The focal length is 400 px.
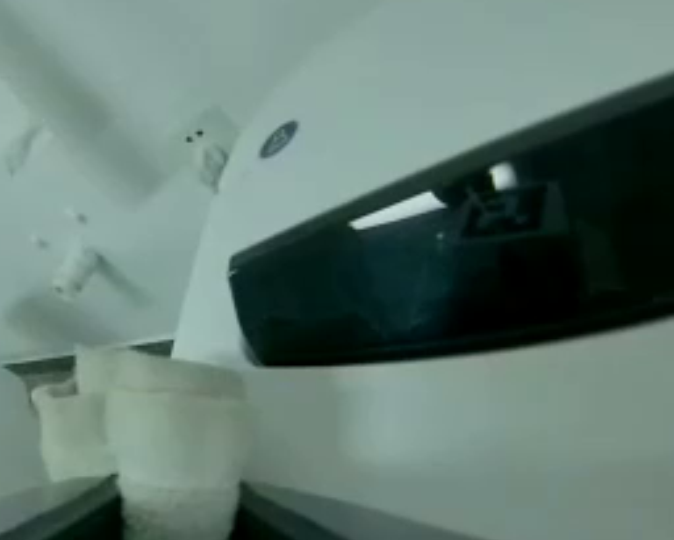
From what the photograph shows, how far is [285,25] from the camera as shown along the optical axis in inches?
13.14

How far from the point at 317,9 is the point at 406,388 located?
334 mm

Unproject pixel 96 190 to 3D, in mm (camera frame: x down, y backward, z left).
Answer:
(-120, -486, 330)

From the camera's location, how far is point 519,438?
0.094 meters

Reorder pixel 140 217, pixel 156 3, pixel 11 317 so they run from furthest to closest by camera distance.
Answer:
pixel 11 317 → pixel 140 217 → pixel 156 3

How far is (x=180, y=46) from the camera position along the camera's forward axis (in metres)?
0.341

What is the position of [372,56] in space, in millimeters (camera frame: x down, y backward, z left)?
(-99, -185, -21)

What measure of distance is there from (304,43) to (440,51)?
237 millimetres

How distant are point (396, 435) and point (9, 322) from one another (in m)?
1.198

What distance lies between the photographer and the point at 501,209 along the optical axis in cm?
10.6

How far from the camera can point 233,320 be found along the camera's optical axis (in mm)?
144

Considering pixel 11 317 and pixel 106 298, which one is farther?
pixel 11 317

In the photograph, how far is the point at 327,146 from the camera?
0.151 metres

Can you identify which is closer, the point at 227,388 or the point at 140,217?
the point at 227,388

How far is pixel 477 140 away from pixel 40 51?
1.478 feet

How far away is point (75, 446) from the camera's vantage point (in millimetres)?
87

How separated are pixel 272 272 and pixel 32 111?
0.369 m

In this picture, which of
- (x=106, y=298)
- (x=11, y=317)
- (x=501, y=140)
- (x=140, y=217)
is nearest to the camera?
(x=501, y=140)

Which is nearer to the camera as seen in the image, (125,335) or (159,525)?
(159,525)

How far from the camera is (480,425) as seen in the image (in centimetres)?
9.9

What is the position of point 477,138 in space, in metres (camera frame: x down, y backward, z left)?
(-0.035, -0.113, -0.040)

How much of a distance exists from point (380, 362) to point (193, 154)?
0.397m

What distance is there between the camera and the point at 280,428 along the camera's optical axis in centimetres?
12.0
